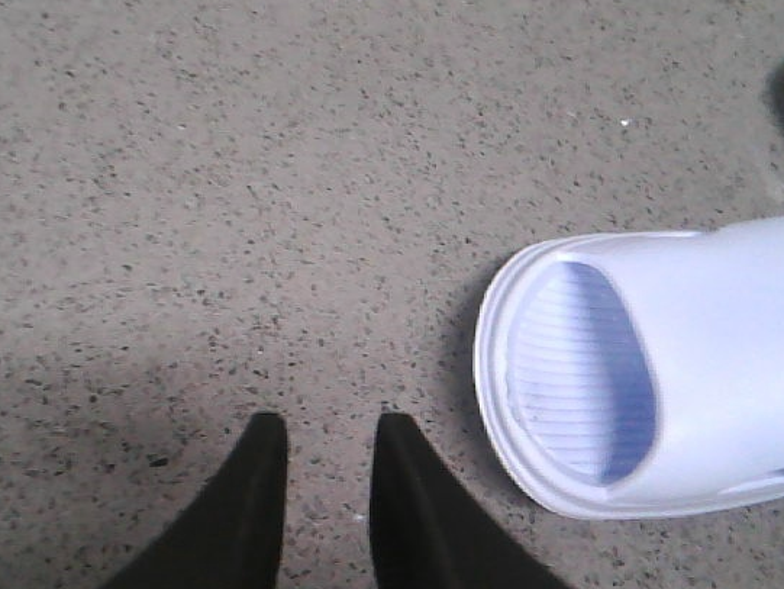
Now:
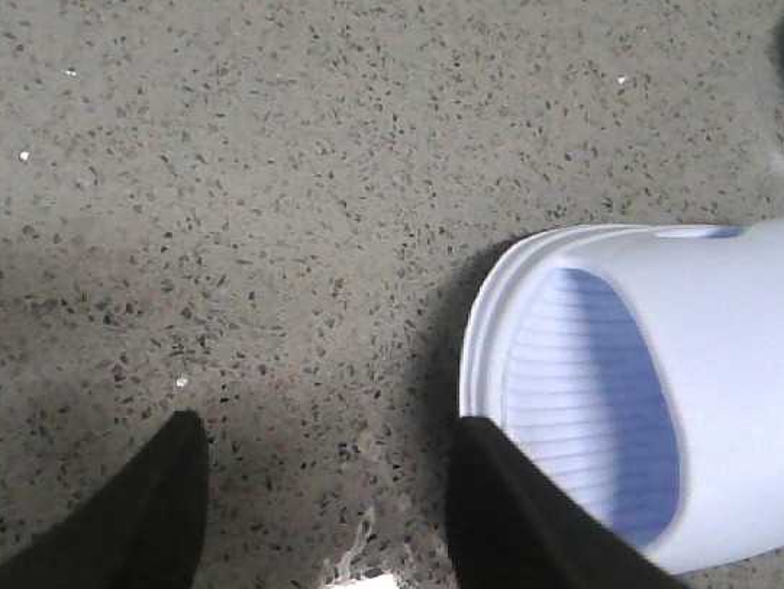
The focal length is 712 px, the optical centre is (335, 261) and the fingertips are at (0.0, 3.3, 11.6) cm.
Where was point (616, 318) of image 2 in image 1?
[614, 307]
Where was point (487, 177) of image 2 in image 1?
[506, 199]
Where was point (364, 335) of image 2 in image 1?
[403, 319]
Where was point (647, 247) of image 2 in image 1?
[636, 244]
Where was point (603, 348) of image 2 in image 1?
[603, 331]
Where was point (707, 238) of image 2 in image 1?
[691, 237]
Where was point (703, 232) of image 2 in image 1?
[689, 234]
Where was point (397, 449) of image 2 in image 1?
[429, 407]
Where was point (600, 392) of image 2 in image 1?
[601, 364]
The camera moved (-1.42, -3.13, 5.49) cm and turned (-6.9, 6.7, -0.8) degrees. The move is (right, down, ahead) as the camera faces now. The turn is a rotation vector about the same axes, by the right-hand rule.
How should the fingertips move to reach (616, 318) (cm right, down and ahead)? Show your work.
In image 1: (614, 307)
Lens distortion: small
Corrected for the turn = (614, 307) rotated by (6.9, -6.7, 0.8) degrees = (521, 224)
Disparity in x = 521 - 616 = -95 px
Pixels from centre = 521 - 335 = 186 px
Depth = (focal length * move right - pixels from centre * move ahead) / disparity = (712 * (-1.42) - 186 * 5.49) / (-95) = (-1011.04 - 1021.14) / (-95) = -2032.18 / (-95) = 21.4 cm
Right of the camera = (x - centre x) * depth / focal length = (616 - 335) * 21.4 / 712 = 8.4 cm
Down from the camera = (y - centre y) * depth / focal length = (318 - 261) * 21.4 / 712 = 1.7 cm
From the fingertips = (right, down, depth) - fingertips = (8.4, 1.7, 21.4) - (0.0, 3.3, 11.6) = (8.4, -1.6, 9.8) cm
Between the fingers? no
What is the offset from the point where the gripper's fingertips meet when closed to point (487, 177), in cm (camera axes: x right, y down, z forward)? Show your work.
In image 1: (506, 199)
Lens distortion: small
Corrected for the turn = (506, 199) rotated by (6.9, -6.7, 0.8) degrees = (424, 115)
Disparity in x = 424 - 487 = -63 px
Pixels from centre = 424 - 335 = 89 px
Depth = (focal length * move right - pixels from centre * move ahead) / disparity = (712 * (-1.42) - 89 * 5.49) / (-63) = (-1011.04 - 488.61) / (-63) = -1499.65 / (-63) = 23.8 cm
Right of the camera = (x - centre x) * depth / focal length = (487 - 335) * 23.8 / 712 = 5.1 cm
Down from the camera = (y - centre y) * depth / focal length = (177 - 261) * 23.8 / 712 = -2.8 cm
From the fingertips = (right, down, depth) - fingertips = (5.1, -2.8, 23.8) - (0.0, 3.3, 11.6) = (5.1, -6.1, 12.2) cm
Between the fingers? no
